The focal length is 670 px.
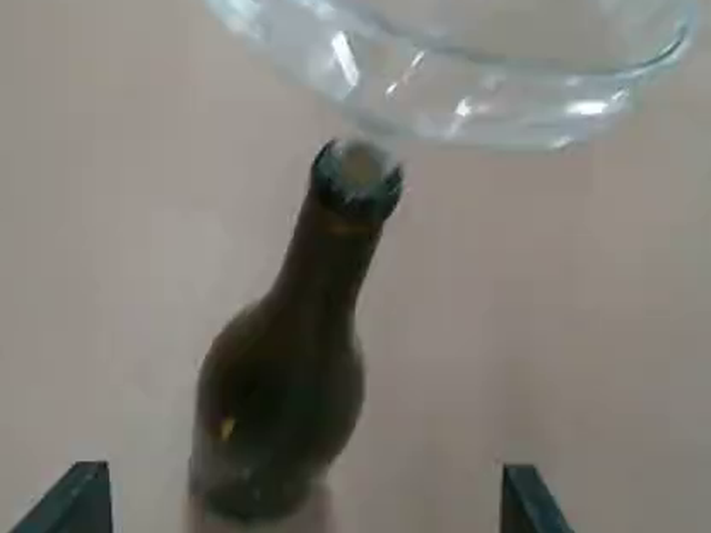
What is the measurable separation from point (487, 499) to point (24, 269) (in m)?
0.37

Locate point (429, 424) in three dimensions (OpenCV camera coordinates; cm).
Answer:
(5.4, 11.5, 48.5)

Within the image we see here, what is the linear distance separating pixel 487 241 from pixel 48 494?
20.03 inches

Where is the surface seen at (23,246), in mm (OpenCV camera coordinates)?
(-249, -15, 491)

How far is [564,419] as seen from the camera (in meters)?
0.51

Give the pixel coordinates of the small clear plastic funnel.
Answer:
(446, 4)

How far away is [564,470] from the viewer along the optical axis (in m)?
0.49

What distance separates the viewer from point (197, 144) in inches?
23.01

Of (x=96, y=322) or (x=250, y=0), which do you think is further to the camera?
(x=96, y=322)

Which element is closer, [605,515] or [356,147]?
[356,147]

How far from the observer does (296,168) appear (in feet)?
1.95

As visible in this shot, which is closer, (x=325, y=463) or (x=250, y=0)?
(x=250, y=0)

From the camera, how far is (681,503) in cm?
49.4

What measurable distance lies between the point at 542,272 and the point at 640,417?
14.3 centimetres

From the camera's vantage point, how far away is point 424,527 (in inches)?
17.42

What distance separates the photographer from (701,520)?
0.49 meters

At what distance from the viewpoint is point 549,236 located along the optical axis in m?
0.61

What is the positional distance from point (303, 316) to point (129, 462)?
0.23 meters
